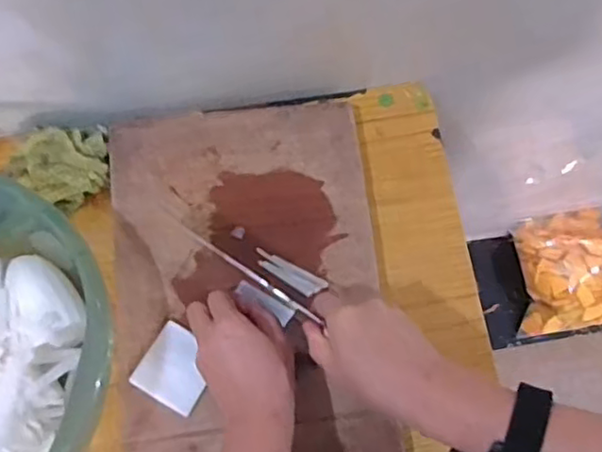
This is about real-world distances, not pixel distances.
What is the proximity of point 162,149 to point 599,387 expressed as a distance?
107.7 cm

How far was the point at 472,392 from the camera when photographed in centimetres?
42.1

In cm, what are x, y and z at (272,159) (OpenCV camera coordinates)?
(-2.7, -6.4, 61.7)

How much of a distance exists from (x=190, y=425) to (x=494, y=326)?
93.4 centimetres

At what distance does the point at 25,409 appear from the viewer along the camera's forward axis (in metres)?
0.51

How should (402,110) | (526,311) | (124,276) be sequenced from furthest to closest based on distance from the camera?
(526,311) → (402,110) → (124,276)

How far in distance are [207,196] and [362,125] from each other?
179mm

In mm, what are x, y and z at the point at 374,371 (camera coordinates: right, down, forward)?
(50, 100, 438)

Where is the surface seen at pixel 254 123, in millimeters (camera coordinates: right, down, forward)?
(-45, -99, 625)

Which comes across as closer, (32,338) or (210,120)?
(32,338)

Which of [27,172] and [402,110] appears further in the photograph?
[402,110]

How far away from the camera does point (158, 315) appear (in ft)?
1.89

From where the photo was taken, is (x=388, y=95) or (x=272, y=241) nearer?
(x=272, y=241)

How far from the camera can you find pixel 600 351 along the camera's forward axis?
1.30 metres

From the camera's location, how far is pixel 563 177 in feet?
4.14

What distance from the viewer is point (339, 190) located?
2.007 feet

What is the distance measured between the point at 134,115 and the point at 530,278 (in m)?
0.93

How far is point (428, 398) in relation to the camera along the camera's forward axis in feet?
1.37

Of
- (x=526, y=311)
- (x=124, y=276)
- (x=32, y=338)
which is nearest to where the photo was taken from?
(x=32, y=338)

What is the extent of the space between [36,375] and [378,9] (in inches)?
16.53

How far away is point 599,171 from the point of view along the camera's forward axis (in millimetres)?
1251

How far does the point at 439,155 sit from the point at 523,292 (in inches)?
29.94

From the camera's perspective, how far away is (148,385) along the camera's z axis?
0.55 meters
